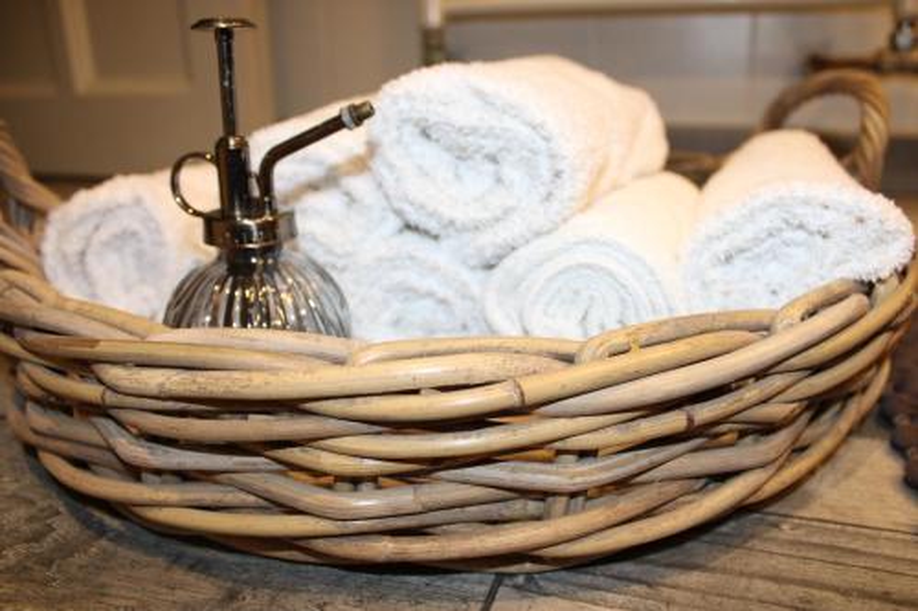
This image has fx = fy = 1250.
How far are the stack of rolled towels at [513, 211] and the dispenser nozzle at [311, 138] from each other? Answer in inches. Roughly is fine. Answer in JSON. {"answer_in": 4}
How far are the basket handle at [869, 116] and the soap dispenser at [254, 228] from each other? Answer in inches. Roughly is fine. Answer in JSON. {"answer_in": 16}
How far are the spot at pixel [880, 255] and the white terry towel at [509, 149] from each other? Answer in inches. Roughly is fine. Answer in JSON. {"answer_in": 7}
How far are the spot at pixel [358, 175] and the spot at pixel [430, 153] from each other? Answer in inches. Roughly is fine. Answer in JSON. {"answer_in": 2}
Which of the basket handle at [869, 116] and the stack of rolled towels at [513, 211] is at the greater distance from the camera? Answer in JSON. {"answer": "basket handle"}
How far is the white terry towel at [509, 149] from where the picture was taken? Answer in inches. Roughly is fine. Answer in JSON. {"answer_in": 25}
